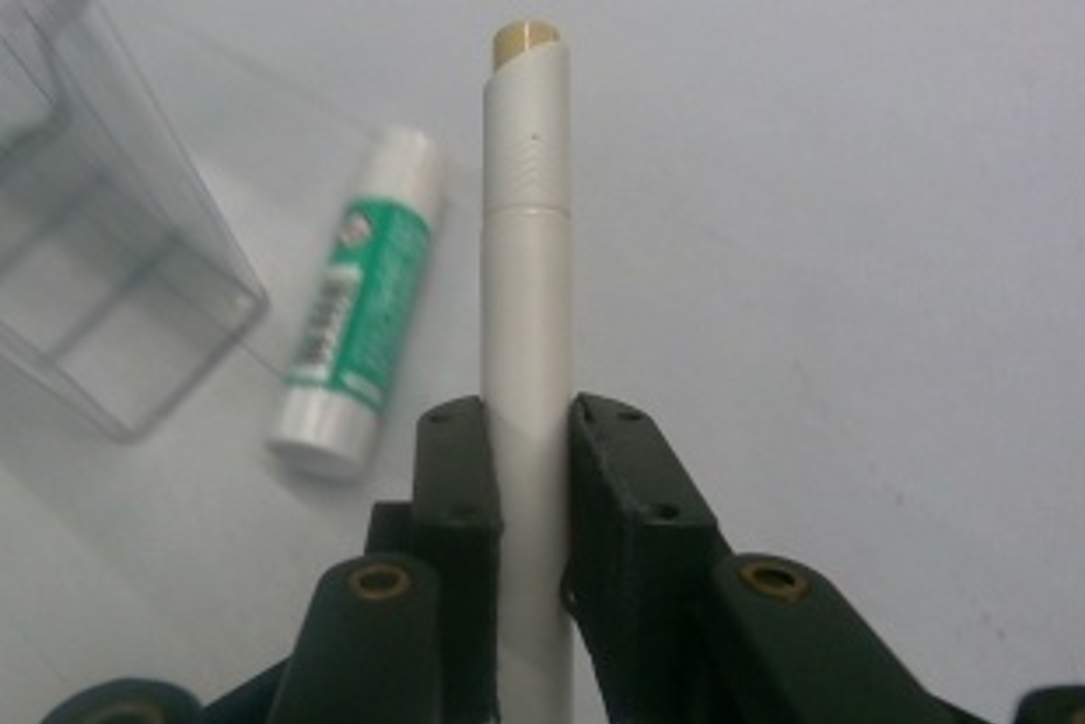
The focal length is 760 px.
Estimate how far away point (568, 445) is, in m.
0.096
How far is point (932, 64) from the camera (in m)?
0.236
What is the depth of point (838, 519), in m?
0.182
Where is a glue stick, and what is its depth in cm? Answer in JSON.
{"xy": [355, 306], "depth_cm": 19.0}
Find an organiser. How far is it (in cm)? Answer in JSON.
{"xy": [1, 229], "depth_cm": 14.7}
